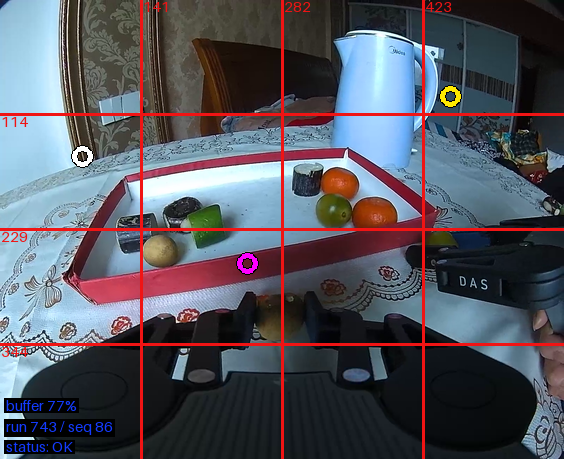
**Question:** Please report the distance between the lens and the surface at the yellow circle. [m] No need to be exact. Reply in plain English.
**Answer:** About 2.49 metres.

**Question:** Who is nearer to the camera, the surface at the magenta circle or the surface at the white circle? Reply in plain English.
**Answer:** The surface at the magenta circle, it seems.

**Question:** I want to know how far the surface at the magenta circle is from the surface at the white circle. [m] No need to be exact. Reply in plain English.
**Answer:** roughly 0.82 metres

